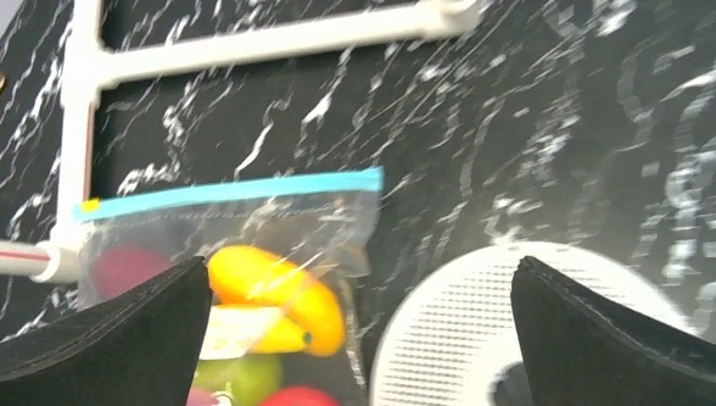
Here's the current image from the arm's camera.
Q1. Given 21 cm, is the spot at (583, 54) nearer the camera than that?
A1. Nope.

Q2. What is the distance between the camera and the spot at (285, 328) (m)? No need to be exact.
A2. Approx. 0.36 m.

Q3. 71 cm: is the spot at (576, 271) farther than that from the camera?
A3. Nope.

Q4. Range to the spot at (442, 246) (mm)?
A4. Approx. 409 mm.

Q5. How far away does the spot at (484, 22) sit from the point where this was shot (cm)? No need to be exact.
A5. Approx. 44 cm.

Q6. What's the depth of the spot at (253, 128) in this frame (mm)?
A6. Approx. 473 mm.

